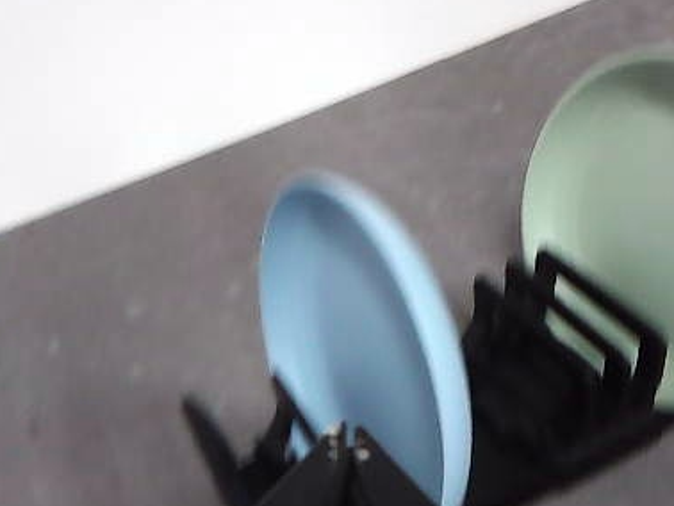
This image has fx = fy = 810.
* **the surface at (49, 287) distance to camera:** 70.1 cm.
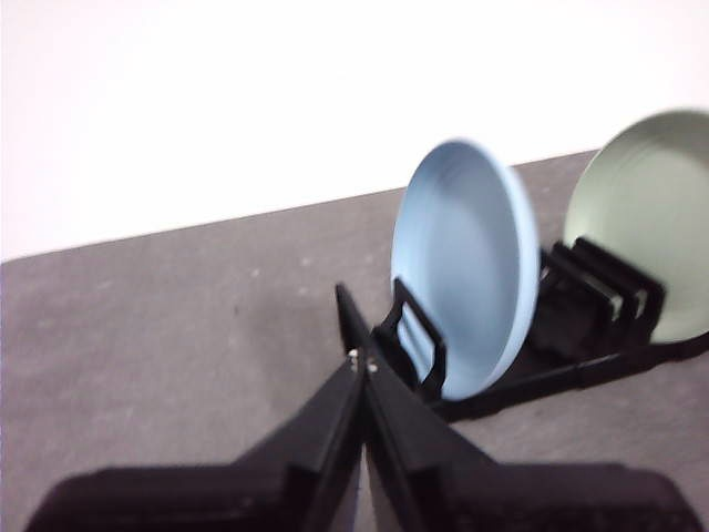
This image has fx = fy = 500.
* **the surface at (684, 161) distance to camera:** 44.5 cm.
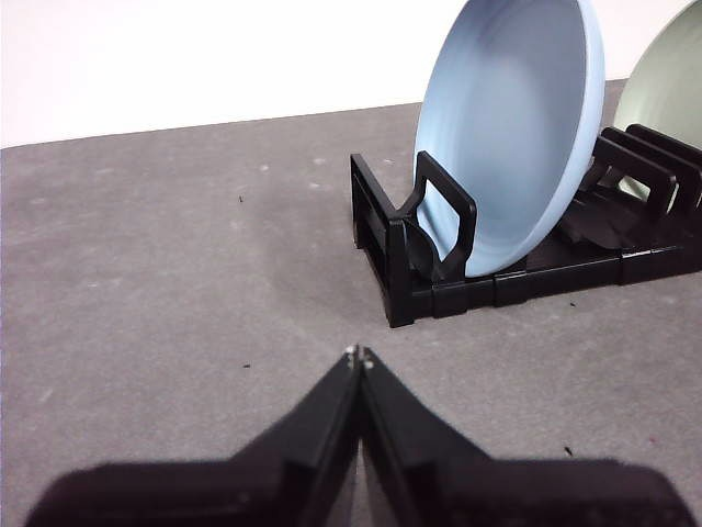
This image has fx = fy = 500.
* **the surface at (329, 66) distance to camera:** 74.7 cm.
